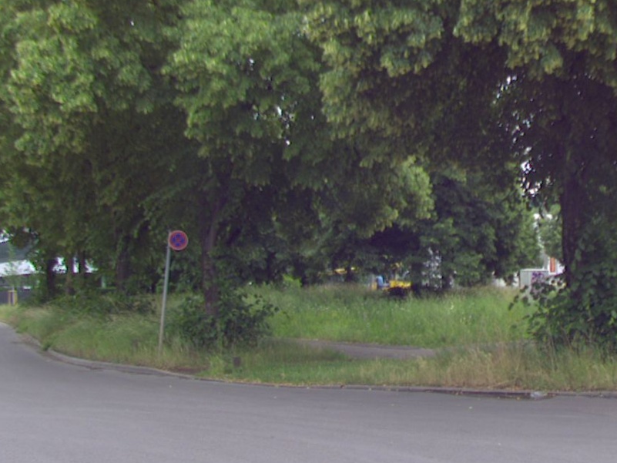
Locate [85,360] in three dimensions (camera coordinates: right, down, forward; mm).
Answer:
(-5817, 3329, 20733)

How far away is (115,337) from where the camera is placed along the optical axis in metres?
20.1

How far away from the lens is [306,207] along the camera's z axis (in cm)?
2112

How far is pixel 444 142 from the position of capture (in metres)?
16.3

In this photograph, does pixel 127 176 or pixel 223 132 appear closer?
pixel 223 132

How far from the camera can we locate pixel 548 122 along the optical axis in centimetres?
1374

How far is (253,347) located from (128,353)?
9.63 feet

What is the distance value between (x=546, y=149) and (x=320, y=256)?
22.4m

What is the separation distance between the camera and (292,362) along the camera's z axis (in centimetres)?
1755

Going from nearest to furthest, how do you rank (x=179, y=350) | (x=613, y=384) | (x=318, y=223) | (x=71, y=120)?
(x=613, y=384), (x=71, y=120), (x=179, y=350), (x=318, y=223)

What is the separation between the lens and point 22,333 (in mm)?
39005

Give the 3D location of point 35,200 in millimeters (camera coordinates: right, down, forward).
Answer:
(-10553, -1119, 31447)

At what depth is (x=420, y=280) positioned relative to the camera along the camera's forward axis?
30539 mm

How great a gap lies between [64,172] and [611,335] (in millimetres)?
21619

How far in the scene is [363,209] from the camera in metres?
22.0

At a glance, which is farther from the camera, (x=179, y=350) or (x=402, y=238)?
(x=402, y=238)

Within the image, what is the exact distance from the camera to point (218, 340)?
17834 mm

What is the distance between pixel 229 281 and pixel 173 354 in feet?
8.08

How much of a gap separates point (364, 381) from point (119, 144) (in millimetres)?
12044

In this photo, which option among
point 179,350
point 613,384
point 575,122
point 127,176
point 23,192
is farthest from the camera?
point 23,192

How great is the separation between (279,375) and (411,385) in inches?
120

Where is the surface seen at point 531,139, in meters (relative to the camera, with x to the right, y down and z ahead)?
(3.91, -1.57, 13.24)

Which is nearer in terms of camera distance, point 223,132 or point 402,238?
point 223,132
